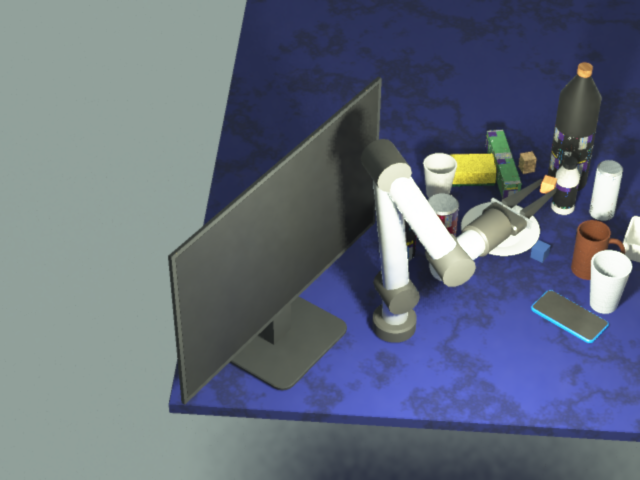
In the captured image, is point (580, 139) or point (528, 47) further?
point (528, 47)

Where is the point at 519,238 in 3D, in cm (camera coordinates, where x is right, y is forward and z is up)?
(42.5, 309.8, 0.3)

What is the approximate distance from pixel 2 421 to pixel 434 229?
1.778m

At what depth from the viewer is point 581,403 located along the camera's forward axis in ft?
9.104

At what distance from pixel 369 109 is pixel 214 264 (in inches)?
18.34

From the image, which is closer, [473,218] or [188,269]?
[188,269]

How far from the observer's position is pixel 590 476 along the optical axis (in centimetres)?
381.7

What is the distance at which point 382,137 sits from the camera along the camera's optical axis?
3346 mm

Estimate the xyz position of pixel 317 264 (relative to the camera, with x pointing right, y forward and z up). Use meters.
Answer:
(-0.005, 2.849, -0.048)

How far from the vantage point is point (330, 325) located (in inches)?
114.33

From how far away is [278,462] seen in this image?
384.4cm

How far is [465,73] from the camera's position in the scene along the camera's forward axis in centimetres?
352.3

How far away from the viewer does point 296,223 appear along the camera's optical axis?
2.699 m

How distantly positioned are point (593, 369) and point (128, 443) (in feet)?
4.953

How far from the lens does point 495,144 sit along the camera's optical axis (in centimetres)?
325.7

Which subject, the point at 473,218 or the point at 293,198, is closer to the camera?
the point at 293,198

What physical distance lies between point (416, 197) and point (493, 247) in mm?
196
